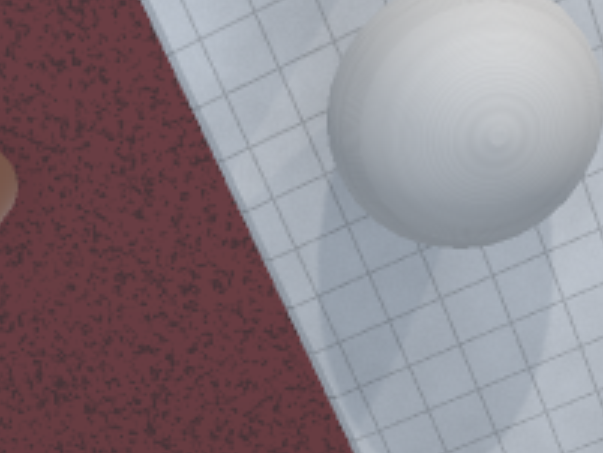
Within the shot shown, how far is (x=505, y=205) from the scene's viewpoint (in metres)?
0.205

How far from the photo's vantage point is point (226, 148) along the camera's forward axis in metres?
0.250

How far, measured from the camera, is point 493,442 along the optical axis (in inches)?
10.93

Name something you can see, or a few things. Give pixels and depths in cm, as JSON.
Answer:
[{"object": "ball", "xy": [466, 112], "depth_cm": 19.7}]

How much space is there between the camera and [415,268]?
0.863ft
